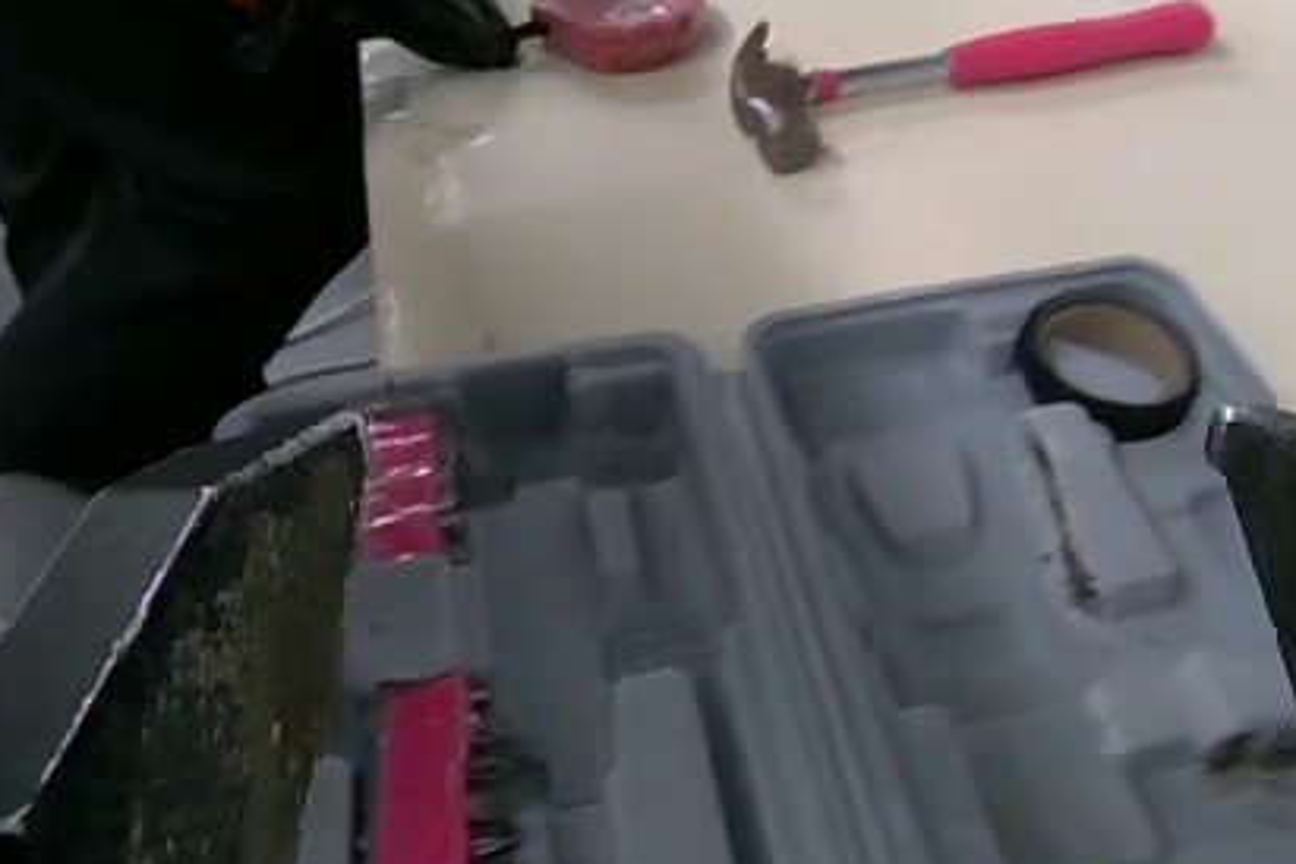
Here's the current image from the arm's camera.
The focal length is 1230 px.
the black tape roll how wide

Somewhere near 4.4 cm.

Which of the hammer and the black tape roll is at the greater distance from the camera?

The hammer is deeper.

